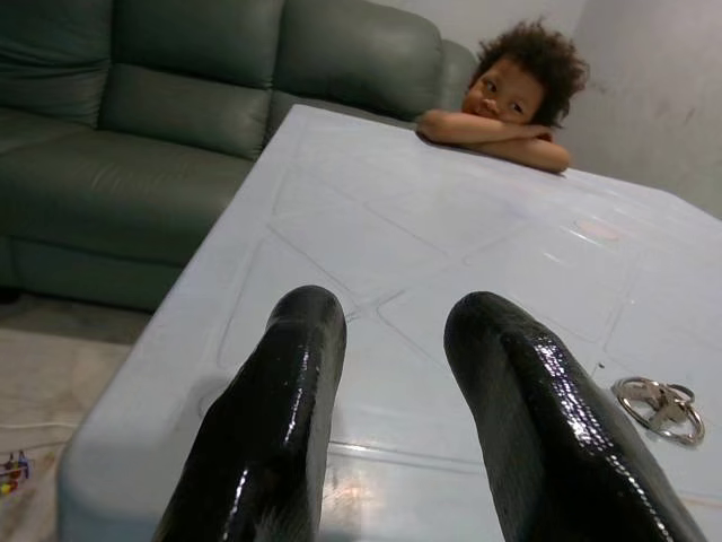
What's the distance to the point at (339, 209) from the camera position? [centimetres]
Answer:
38.0 cm.
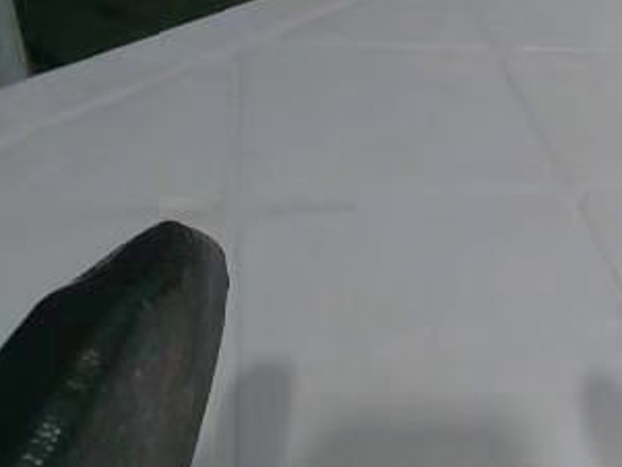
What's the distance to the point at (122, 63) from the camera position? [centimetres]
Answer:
32.9 cm.
